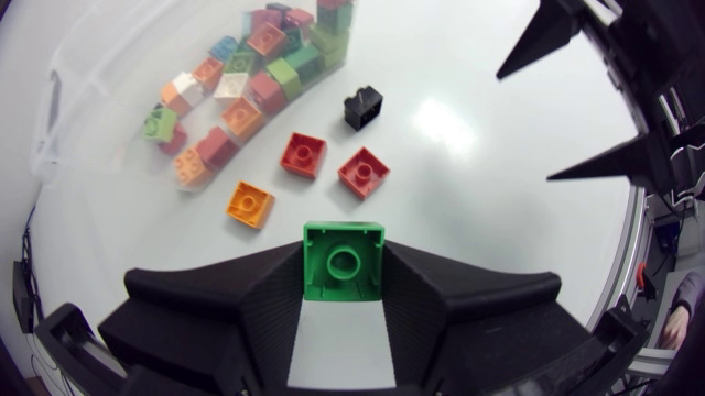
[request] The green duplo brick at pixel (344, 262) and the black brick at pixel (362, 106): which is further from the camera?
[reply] The black brick.
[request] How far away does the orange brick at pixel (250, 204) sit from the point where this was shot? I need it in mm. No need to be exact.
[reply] 208 mm.
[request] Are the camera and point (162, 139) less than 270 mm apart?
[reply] Yes.
